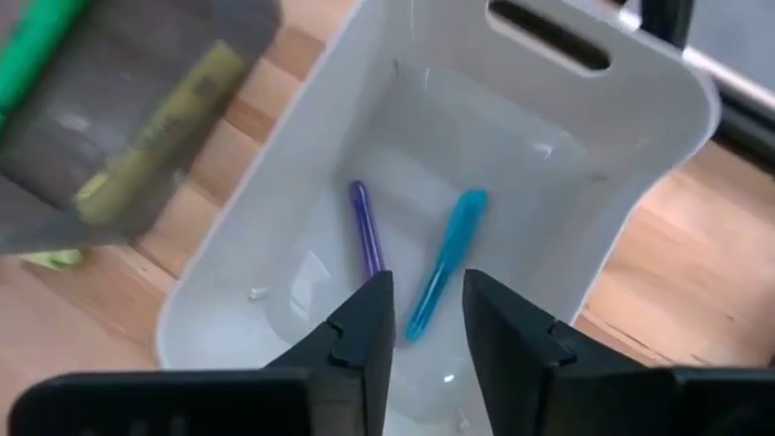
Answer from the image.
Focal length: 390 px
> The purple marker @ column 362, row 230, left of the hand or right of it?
Left
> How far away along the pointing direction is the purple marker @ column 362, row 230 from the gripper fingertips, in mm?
102mm
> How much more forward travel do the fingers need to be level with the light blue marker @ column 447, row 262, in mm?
94mm
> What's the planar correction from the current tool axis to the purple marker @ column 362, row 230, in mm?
29mm left; 25mm down
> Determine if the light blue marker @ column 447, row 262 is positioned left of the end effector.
No
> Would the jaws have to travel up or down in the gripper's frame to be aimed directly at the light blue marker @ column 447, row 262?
Down
